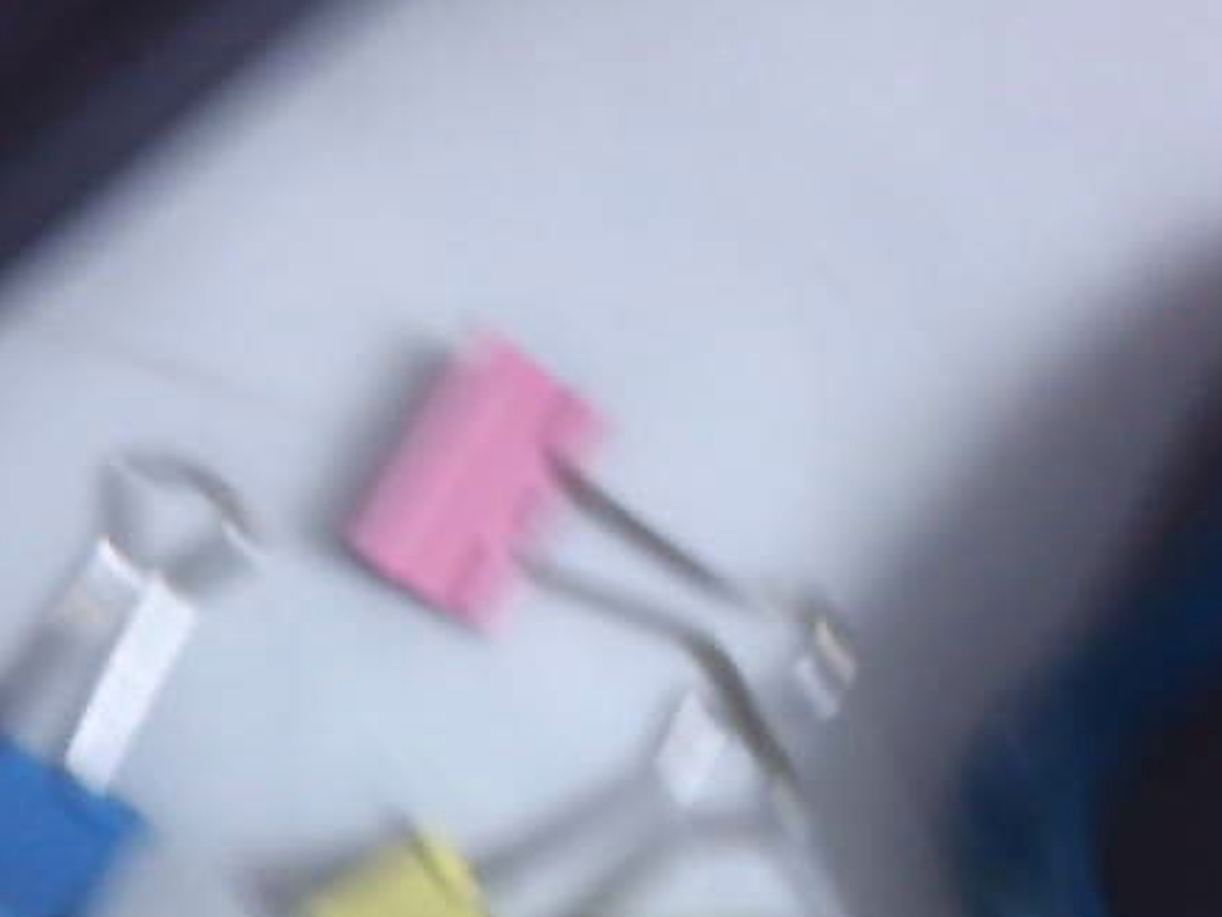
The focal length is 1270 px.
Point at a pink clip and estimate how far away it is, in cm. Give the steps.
Location: (463, 497)
Endpoints: (409, 591), (543, 370)
Apparent size = √((543 - 409)² + (591 - 370)²) = 258 px
Physical size ≈ 2.6 cm
Depth = focal length × physical size / apparent size = 1270 × 2.6 / 258 = 12.8 cm
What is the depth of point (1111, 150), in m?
0.14
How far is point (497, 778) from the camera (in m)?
0.13
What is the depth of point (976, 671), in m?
0.13
